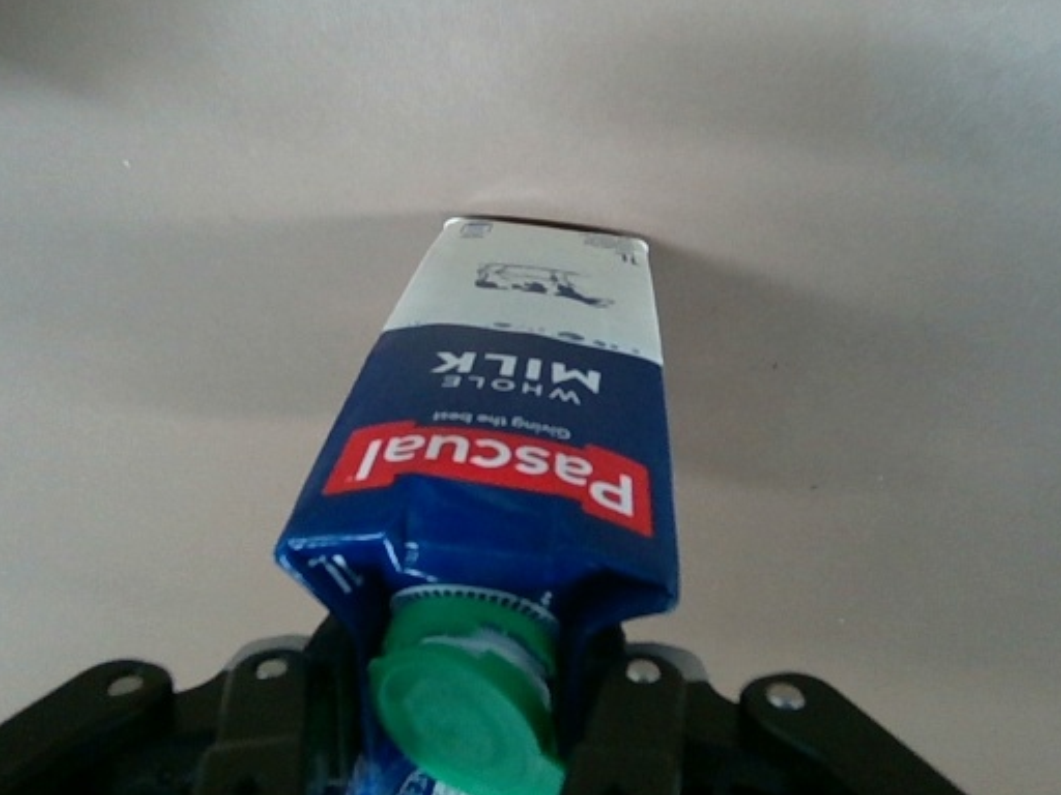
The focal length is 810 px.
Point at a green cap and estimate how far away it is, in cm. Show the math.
Position in the image: (463, 719)
Edges: (376, 713), (549, 696)
Span in pixels = sqrt((549 - 376)^2 + (713 - 696)^2) = 174 px
Actual span: about 2.7 cm
Depth = focal length * actual span / span in pixels = 810 * 2.7 / 174 = 12.6 cm
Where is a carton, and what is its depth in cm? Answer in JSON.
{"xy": [506, 448], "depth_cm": 13.7}
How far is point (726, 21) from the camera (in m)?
0.271
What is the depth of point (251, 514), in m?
0.357
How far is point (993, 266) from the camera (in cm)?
29.1
